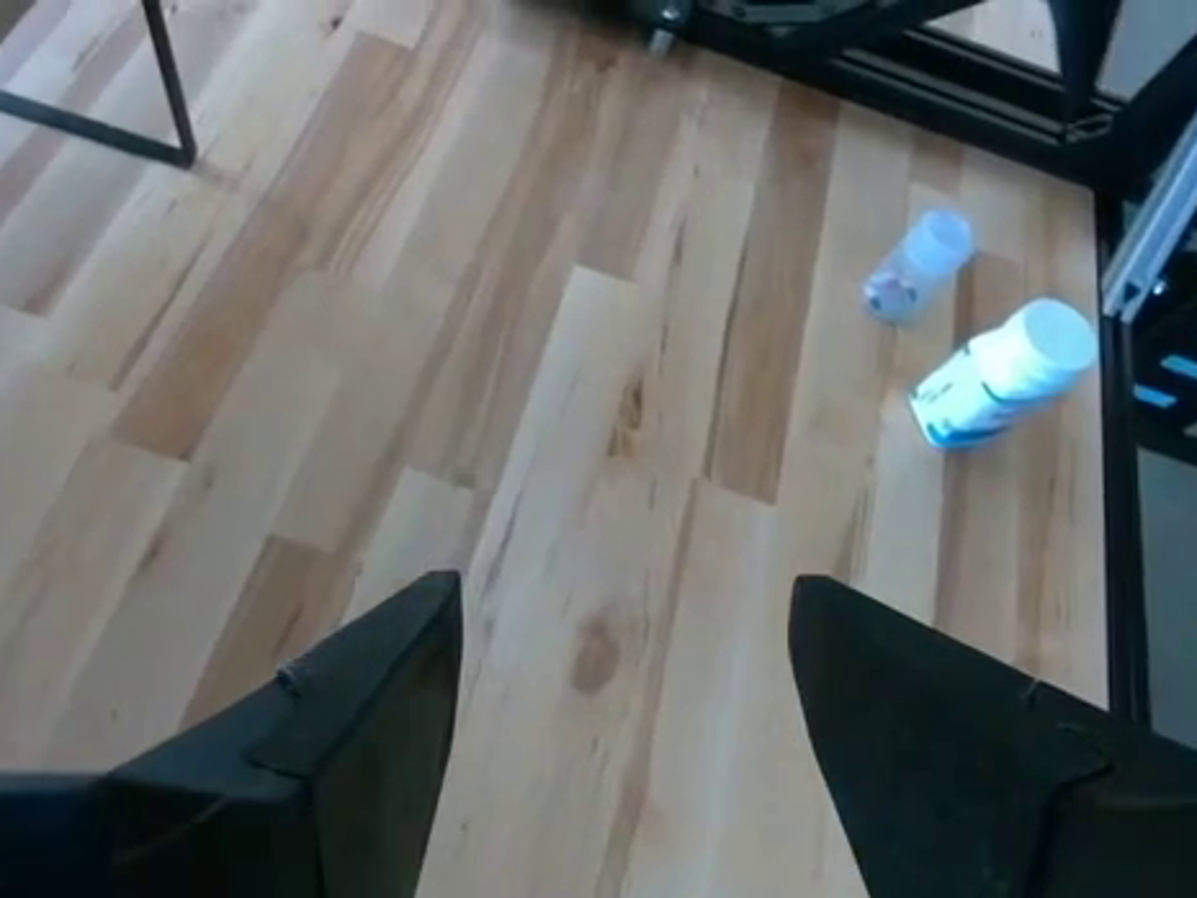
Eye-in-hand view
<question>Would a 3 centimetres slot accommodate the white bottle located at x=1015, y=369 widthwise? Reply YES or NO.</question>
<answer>NO</answer>
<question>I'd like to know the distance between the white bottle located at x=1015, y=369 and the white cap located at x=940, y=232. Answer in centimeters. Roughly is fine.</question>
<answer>9</answer>
